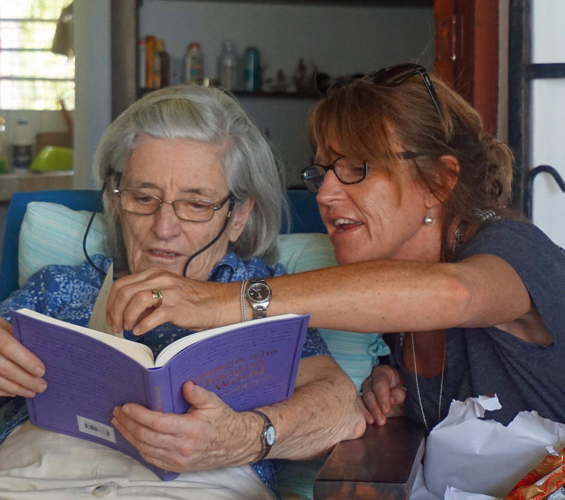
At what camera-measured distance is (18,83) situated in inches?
226

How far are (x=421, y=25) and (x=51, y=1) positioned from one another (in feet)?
9.99

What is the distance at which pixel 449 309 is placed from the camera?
3.67ft

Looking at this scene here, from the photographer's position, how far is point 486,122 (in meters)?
2.39

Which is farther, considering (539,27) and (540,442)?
(539,27)

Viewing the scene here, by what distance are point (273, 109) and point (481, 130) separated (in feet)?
12.0

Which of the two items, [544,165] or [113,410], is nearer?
[113,410]

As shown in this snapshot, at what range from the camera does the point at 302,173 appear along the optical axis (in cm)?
162

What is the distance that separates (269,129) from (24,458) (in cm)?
400

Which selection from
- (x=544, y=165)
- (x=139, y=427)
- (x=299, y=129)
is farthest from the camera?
(x=299, y=129)

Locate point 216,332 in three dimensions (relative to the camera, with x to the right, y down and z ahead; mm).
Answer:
(-104, 129, 1077)

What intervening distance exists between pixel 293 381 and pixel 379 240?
367 mm

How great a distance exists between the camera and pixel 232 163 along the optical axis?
5.58 ft

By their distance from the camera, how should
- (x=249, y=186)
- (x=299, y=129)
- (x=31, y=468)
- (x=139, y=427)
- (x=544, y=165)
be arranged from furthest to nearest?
(x=299, y=129), (x=544, y=165), (x=249, y=186), (x=31, y=468), (x=139, y=427)

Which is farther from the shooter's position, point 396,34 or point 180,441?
point 396,34

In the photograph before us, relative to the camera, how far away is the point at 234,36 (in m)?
5.04

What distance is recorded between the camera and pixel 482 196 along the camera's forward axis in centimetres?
149

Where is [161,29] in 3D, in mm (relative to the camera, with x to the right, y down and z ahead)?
(-874, -1584, 4949)

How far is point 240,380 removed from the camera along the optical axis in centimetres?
120

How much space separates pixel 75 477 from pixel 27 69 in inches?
204

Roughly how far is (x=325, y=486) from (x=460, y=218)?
63cm

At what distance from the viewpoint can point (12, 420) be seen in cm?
153

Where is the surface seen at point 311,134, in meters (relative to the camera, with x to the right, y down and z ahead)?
(0.07, -0.28, 1.66)
